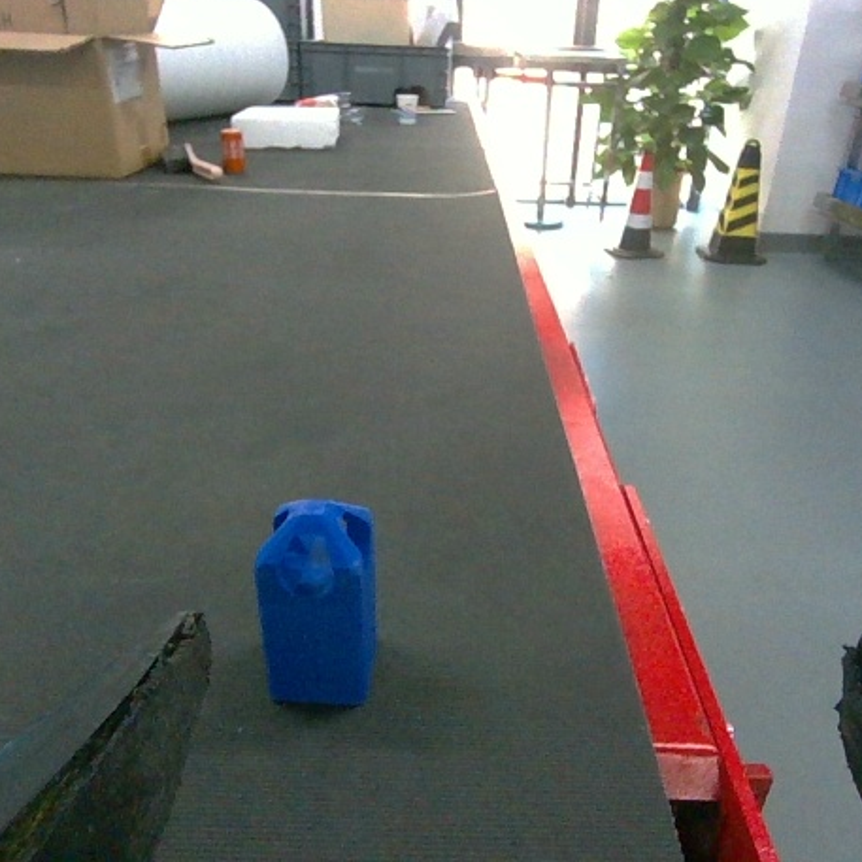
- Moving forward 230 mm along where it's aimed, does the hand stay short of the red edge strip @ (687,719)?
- nope
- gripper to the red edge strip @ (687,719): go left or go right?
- right
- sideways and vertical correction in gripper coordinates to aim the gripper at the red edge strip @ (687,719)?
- right by 102 mm; down by 234 mm
